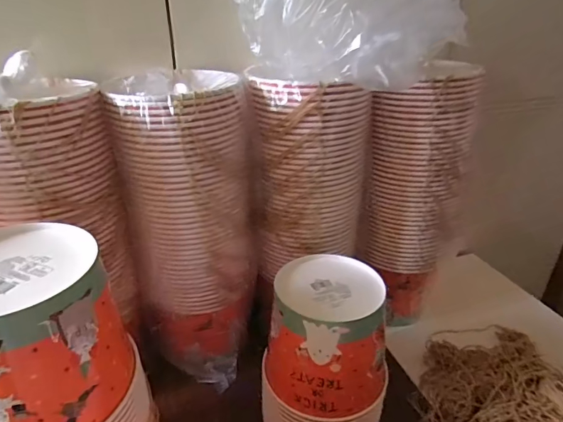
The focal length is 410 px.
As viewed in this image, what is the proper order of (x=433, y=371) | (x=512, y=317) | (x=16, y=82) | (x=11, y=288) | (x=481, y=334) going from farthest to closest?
1. (x=512, y=317)
2. (x=481, y=334)
3. (x=433, y=371)
4. (x=16, y=82)
5. (x=11, y=288)

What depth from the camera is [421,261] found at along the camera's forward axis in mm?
650

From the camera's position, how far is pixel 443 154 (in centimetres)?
57.6

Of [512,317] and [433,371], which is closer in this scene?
[433,371]

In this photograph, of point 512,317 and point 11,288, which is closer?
point 11,288

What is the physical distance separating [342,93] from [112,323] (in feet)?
1.149

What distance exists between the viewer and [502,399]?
0.556m

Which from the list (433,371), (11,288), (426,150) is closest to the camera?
(11,288)

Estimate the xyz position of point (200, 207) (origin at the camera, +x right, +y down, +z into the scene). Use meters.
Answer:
(-0.101, -0.004, 0.499)

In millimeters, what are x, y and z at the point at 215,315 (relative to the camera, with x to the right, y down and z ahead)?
(-98, 154, 593)

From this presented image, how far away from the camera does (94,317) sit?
31.9 centimetres

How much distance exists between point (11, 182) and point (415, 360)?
2.240 ft

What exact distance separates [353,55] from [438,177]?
244 millimetres

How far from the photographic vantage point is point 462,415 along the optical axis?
21.83 inches

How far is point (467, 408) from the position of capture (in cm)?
55.8

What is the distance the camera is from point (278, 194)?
551mm

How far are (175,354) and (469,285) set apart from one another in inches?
25.02

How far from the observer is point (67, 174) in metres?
0.432

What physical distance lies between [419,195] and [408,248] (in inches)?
3.55

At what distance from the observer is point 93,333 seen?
1.043 ft

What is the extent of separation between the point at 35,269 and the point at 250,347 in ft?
1.254

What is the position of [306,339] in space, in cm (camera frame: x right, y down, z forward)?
(2.7, 14.2, 44.9)

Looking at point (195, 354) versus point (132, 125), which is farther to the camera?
point (195, 354)
